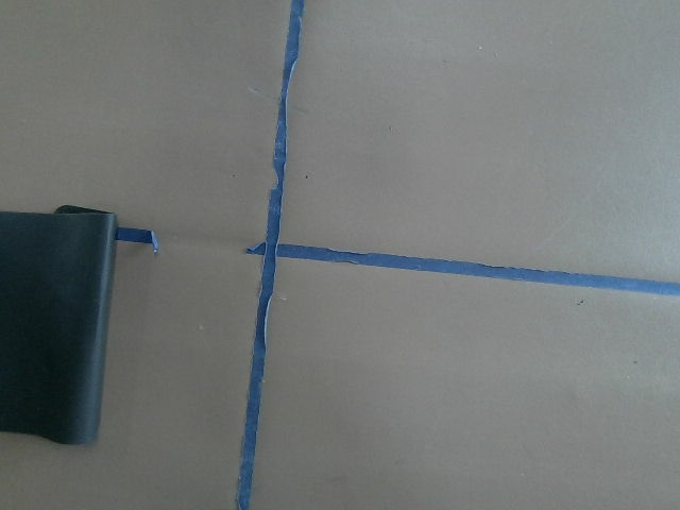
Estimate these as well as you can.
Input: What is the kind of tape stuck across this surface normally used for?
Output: Masking edges or marking out areas.
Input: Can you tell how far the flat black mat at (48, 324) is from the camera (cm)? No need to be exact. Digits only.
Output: 36
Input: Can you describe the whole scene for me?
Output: A plain, dull brownish-grey surface is seen from above, with strips of tape crossing it. A dark, flexible-looking sheet with a curled edge lies at the left. A few small specks are scattered about.
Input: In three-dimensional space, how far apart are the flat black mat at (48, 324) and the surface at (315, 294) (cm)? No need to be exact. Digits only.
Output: 20
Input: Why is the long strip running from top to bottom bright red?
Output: It isn't red; it's blue.
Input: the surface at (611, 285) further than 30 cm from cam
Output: Yep.
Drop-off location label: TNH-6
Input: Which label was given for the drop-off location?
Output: The drop-off location label is TNH-6.
